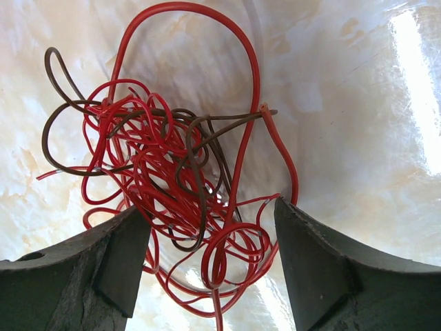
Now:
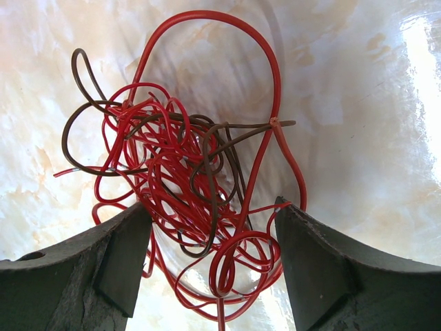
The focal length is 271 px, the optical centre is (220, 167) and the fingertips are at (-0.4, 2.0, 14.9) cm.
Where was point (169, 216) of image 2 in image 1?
[159, 212]
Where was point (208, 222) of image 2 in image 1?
[197, 215]
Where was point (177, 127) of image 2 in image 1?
[159, 123]
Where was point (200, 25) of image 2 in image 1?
[177, 17]
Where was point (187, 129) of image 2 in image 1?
[170, 124]
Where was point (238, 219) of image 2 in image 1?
[226, 211]
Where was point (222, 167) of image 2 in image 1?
[207, 159]
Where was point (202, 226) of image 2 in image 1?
[192, 220]
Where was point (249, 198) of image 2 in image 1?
[235, 189]
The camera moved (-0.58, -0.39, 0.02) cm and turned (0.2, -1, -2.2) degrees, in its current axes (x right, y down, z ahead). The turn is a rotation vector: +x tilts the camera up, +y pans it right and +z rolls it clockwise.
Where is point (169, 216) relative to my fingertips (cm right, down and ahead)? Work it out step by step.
Same point in image 1: (159, 212)
Lens distortion: small
Without the rotation = (159, 212) rotated by (-0.2, 1, 2.2) degrees = (162, 211)
Parallax in x = 162 - 169 = -7 px, too small to triangulate
Depth ≈ 16.7 cm
Right of the camera = (x - centre x) × depth / focal length = (169 - 220) × 16.7 / 271 = -3.1 cm
Down from the camera = (y - centre y) × depth / focal length = (216 - 167) × 16.7 / 271 = 3.0 cm
From the fingertips = (right, down, depth) - fingertips = (-3.1, 3.0, 16.7) - (-0.4, 2.0, 14.9) = (-2.7, 1.0, 1.8) cm
Between the fingers? no
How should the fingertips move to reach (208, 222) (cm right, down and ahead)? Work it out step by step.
Same point in image 1: (197, 215)
Lens distortion: small
Without the rotation = (197, 215) rotated by (-0.2, 1, 2.2) degrees = (200, 215)
Parallax in x = 200 - 208 = -8 px, too small to triangulate
Depth ≈ 14.5 cm
Right of the camera = (x - centre x) × depth / focal length = (208 - 220) × 14.5 / 271 = -0.6 cm
Down from the camera = (y - centre y) × depth / focal length = (222 - 167) × 14.5 / 271 = 2.9 cm
From the fingertips = (right, down, depth) - fingertips = (-0.6, 2.9, 14.5) - (-0.4, 2.0, 14.9) = (-0.2, 0.9, -0.4) cm
Between the fingers? yes
